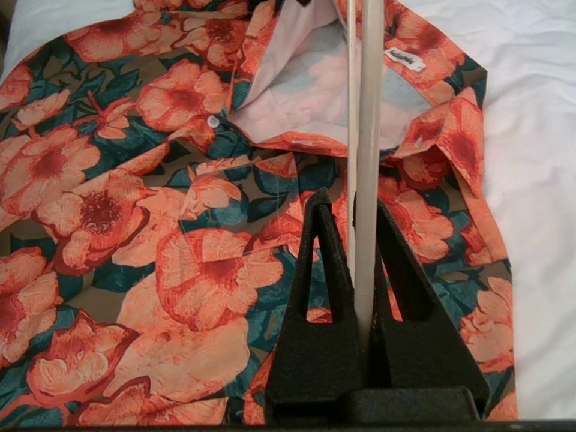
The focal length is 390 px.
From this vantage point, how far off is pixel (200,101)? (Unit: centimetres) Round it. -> Depth: 41 cm.
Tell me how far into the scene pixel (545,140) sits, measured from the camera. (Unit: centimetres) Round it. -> Depth: 32 cm.
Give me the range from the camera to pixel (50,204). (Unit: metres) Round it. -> I'd say 0.35 m.
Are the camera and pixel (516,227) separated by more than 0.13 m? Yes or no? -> yes
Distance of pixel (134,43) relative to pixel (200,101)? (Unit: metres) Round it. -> My estimate is 0.13 m.
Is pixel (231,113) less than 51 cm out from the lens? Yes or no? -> yes
